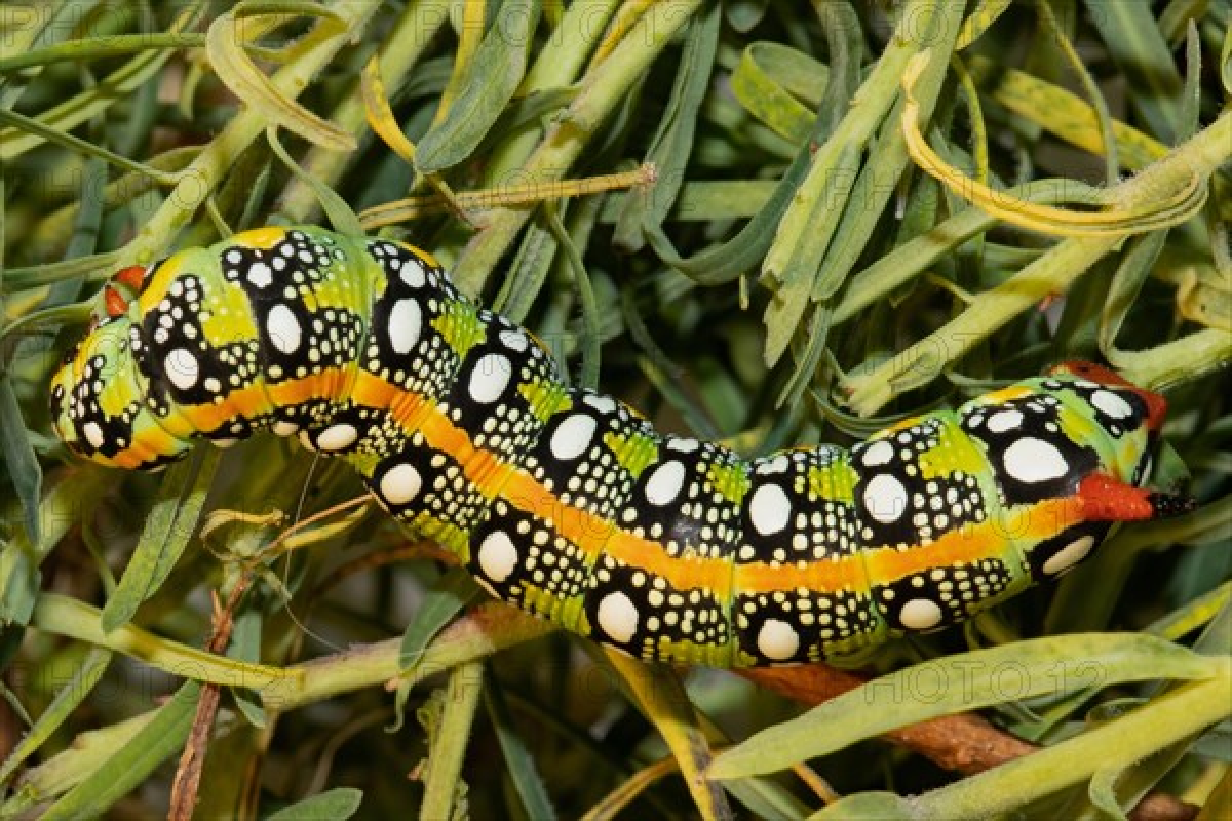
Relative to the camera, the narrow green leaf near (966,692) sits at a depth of 15.4 cm.
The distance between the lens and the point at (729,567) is 16.6 cm.
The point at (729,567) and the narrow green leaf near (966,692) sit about 2.0 cm from each other.
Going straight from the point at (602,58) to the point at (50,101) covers 4.5 cm.
